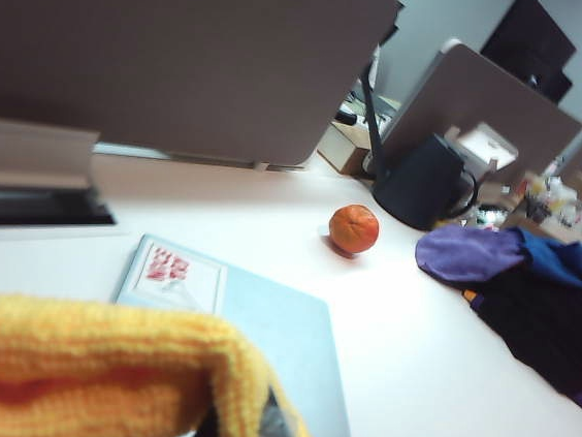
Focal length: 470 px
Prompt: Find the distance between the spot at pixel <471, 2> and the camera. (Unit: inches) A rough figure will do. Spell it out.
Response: One hundred forty-one inches.

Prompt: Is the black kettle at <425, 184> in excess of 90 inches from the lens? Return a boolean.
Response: False

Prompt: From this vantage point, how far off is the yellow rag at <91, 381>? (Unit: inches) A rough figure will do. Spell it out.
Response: Four inches.

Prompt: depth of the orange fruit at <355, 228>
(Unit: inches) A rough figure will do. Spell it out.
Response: Twenty-eight inches.

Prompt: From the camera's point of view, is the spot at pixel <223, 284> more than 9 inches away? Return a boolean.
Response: True

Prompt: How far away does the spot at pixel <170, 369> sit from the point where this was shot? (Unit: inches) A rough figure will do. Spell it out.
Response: Four inches.

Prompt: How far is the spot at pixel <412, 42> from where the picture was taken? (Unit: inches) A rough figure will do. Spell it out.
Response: One hundred forty-nine inches.

